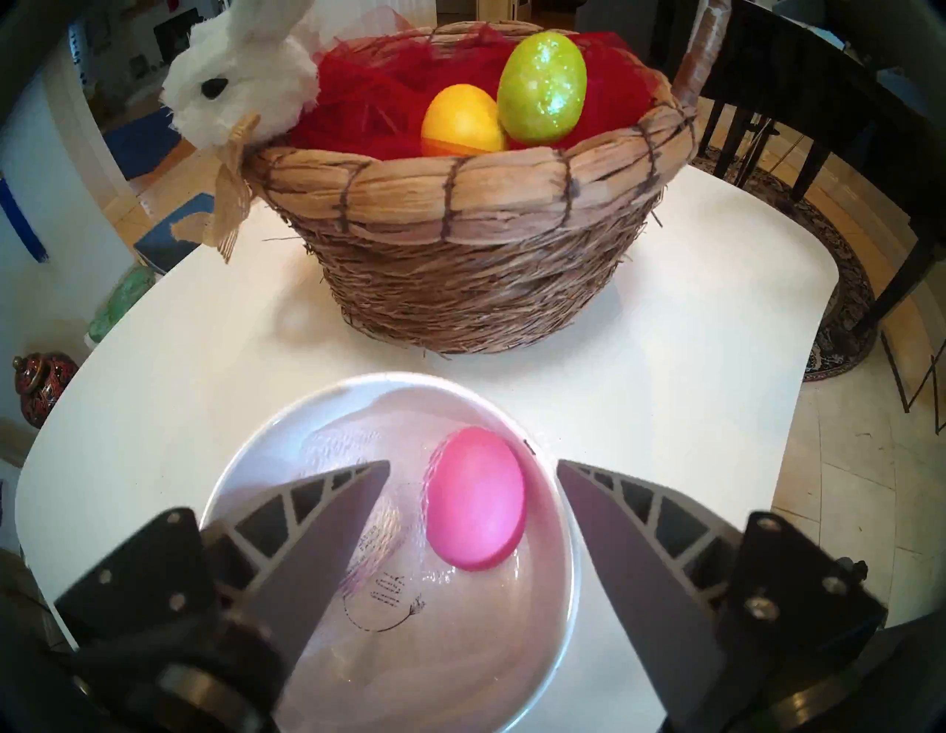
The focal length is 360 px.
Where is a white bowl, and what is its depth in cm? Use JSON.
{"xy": [563, 579], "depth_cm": 11.1}
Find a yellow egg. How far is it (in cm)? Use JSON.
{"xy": [459, 123], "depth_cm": 13.7}
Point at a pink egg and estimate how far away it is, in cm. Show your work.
Position in the image: (475, 499)
Endpoints: (473, 571), (476, 426)
Size in pixels = sqrt((476 - 473)^2 + (571 - 426)^2) = 145 px
Real size: about 5.2 cm
Distance = focal length * real size / size in pixels = 360 * 5.2 / 145 = 12.9 cm
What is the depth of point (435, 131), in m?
0.139
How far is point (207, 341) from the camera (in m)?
0.229
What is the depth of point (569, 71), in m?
0.119
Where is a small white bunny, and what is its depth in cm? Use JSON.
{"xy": [241, 86], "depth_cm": 10.5}
